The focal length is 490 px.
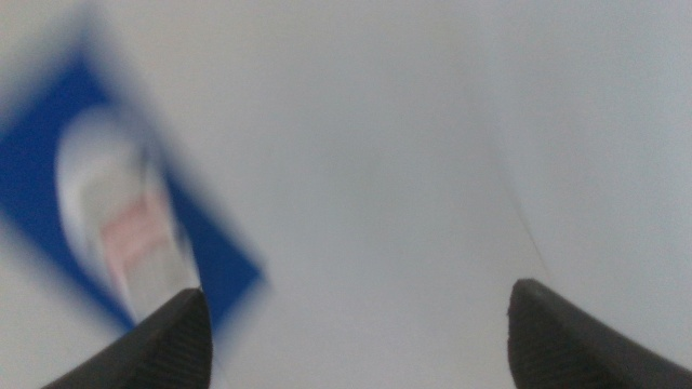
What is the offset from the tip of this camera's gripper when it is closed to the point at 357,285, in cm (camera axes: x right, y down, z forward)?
(0.2, 5.5, 34.2)

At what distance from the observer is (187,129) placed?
0.370 m

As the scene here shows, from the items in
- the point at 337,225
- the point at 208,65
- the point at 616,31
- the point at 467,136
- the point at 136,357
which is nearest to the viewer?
the point at 136,357

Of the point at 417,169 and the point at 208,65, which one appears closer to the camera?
the point at 208,65

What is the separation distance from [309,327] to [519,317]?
340mm

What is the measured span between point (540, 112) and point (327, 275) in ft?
0.770

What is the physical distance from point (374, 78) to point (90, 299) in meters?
0.296

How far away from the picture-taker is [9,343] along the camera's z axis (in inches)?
12.47

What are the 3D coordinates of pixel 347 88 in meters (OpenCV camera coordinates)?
(-0.003, -0.099, 0.443)

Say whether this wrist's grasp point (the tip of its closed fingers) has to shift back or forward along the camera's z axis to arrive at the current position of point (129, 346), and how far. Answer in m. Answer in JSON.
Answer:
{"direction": "back", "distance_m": 0.031}

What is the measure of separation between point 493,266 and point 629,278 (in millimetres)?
137

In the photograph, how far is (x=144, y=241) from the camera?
35.5cm

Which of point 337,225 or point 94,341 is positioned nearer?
point 94,341

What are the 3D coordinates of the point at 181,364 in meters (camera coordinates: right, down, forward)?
(-0.034, 0.034, 0.098)

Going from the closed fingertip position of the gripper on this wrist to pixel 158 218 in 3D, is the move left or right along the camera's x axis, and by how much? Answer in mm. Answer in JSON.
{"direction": "left", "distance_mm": 145}

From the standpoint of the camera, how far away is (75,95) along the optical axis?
12.87 inches

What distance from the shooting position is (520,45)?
390 mm

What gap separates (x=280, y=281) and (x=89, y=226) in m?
0.152

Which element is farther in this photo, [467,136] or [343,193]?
[467,136]

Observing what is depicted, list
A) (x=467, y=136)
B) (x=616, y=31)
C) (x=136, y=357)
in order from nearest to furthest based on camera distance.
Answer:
1. (x=136, y=357)
2. (x=616, y=31)
3. (x=467, y=136)

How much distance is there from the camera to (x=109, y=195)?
0.342 metres

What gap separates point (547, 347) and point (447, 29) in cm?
37.7

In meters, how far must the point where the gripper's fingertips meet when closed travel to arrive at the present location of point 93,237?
0.283

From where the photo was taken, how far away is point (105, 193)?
341 millimetres

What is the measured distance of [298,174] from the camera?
16.66 inches

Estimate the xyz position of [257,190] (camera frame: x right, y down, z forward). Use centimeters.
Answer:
(-7.7, -0.5, 40.3)

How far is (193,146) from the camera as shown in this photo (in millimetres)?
373
